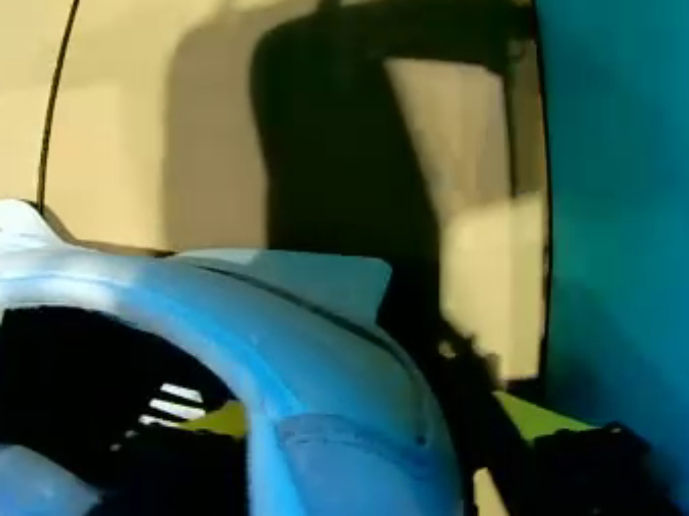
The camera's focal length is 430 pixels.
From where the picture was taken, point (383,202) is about 14.9 centimeters away.
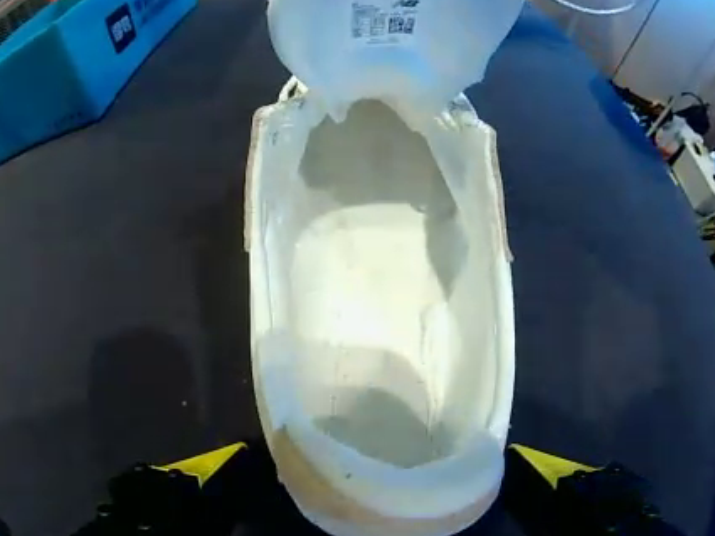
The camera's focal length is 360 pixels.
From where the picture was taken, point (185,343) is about 18.4 centimeters away.
